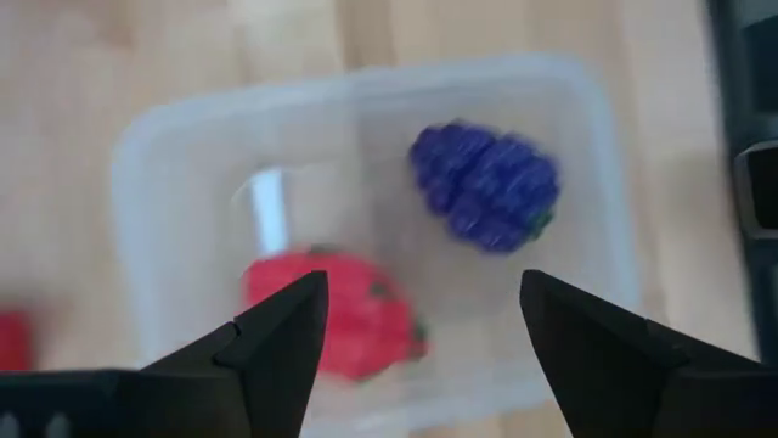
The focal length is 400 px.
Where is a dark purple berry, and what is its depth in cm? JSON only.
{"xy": [486, 186], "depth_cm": 14.4}
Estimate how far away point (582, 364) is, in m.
0.078
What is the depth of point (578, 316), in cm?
7.9
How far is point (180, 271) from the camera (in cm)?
18.0
